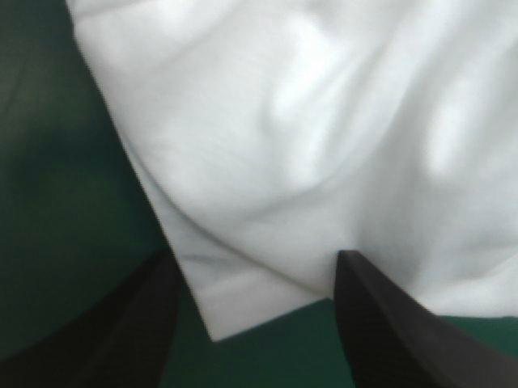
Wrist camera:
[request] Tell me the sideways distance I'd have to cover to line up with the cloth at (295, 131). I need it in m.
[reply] Right 0.009 m.
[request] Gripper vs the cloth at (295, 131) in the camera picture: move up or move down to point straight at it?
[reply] Up.
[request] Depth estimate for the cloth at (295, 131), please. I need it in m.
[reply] 0.103 m.
